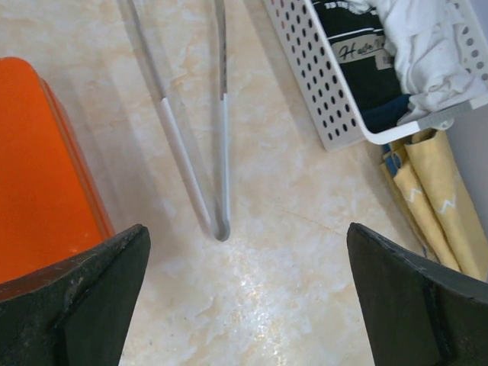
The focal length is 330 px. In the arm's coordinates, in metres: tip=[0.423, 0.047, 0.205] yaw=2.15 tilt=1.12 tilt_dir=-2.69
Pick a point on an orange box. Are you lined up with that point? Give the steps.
Orange box: at (20, 213)
Spot straight below the gripper: (201, 247)
Error right in the image ≈ -0.130 m
Error up in the image ≈ 0.016 m
Image right, in the arm's axes = (cos(yaw), sin(yaw)) = (cos(2.15), sin(2.15)) = (-0.547, 0.837)
Image up, in the arm's axes = (-sin(yaw), cos(yaw)) = (-0.837, -0.547)
Move = error right × image right + error up × image up = -0.130 × (-0.547, 0.837) + 0.016 × (-0.837, -0.547) = (0.058, -0.118) m
Target = tip + move = (0.423, 0.047) + (0.058, -0.118) = (0.481, -0.071) m
Distance to move = √(0.058² + (-0.118)²) = 0.131 m
Lined up (within 0.02 m)? 0.131 ≥ 0.02, so no
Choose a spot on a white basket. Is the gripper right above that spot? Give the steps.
White basket: at (343, 131)
Spot straight below the gripper: (201, 247)
Error right in the image ≈ 0.131 m
Error up in the image ≈ 0.115 m
Image right, in the arm's axes = (cos(yaw), sin(yaw)) = (cos(2.15), sin(2.15)) = (-0.547, 0.837)
Image up, in the arm's axes = (-sin(yaw), cos(yaw)) = (-0.837, -0.547)
Move = error right × image right + error up × image up = 0.131 × (-0.547, 0.837) + 0.115 × (-0.837, -0.547) = (-0.168, 0.047) m
Target = tip + move = (0.423, 0.047) + (-0.168, 0.047) = (0.255, 0.094) m
Distance to move = √((-0.168)² + 0.047²) = 0.174 m
Lined up (within 0.02 m)? 0.174 ≥ 0.02, so no
